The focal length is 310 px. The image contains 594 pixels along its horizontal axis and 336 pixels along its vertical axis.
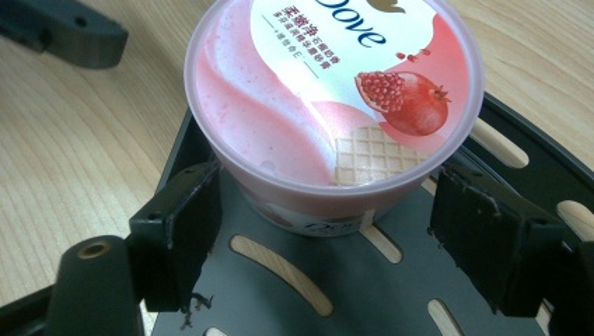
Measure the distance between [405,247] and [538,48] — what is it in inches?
6.30

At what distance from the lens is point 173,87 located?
184mm

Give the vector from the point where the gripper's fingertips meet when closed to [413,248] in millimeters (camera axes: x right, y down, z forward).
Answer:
(46, 32, 30)

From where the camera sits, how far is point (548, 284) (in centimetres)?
6.5

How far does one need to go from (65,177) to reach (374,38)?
169mm

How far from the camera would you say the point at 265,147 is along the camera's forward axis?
8.7 cm

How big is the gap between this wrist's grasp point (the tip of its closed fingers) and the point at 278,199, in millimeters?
22

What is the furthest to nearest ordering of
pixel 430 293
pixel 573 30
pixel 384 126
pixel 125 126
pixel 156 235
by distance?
pixel 573 30
pixel 125 126
pixel 430 293
pixel 384 126
pixel 156 235

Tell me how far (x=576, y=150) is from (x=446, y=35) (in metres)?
0.12

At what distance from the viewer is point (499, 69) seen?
186 mm

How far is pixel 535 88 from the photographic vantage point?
7.08 inches

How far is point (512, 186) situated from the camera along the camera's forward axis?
0.15 metres

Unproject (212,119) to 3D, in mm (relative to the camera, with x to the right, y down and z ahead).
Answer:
(-25, -14, 91)

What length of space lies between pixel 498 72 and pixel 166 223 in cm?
20.5

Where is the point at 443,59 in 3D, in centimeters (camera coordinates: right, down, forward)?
(4.8, -3.5, 9.8)

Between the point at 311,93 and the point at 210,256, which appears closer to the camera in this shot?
the point at 311,93

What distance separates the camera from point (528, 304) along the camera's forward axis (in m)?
0.07

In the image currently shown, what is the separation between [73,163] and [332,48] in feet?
0.50

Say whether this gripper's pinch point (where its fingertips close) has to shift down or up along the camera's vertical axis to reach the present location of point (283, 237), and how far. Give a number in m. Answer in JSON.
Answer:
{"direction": "down", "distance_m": 0.027}

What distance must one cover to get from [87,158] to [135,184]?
0.109 feet

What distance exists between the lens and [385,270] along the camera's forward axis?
0.457 feet

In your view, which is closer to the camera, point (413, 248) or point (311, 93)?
point (311, 93)

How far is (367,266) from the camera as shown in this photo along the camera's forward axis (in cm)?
14.0

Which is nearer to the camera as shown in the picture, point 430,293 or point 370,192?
point 370,192

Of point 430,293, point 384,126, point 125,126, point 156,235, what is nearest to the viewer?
point 156,235

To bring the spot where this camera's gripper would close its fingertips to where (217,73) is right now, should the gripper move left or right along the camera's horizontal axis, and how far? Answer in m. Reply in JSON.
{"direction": "left", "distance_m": 0.034}

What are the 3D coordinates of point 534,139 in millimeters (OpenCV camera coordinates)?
(98, -12, 125)
